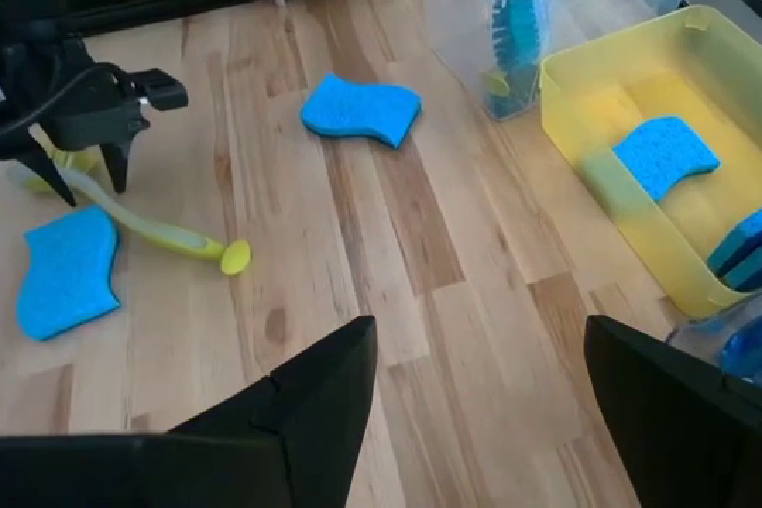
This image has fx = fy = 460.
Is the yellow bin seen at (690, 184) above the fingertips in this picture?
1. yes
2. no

1.

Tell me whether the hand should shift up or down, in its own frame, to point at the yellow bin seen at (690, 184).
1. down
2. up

1.

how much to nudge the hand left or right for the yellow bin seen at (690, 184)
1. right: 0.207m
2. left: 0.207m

1.

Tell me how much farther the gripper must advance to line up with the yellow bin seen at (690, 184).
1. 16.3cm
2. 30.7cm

2.

